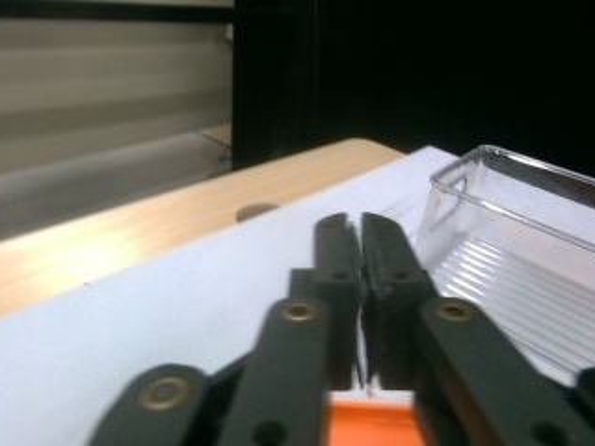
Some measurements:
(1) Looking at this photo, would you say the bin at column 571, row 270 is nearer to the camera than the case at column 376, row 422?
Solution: No
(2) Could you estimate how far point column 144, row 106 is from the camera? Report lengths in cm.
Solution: Around 138.1 centimeters
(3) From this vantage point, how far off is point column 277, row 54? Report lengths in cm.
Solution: Around 119.3 centimeters
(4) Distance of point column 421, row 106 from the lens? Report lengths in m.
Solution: Around 1.004 meters
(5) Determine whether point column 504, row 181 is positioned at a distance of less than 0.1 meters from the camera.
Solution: No
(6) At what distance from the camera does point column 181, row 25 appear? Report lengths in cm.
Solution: Around 134.9 centimeters
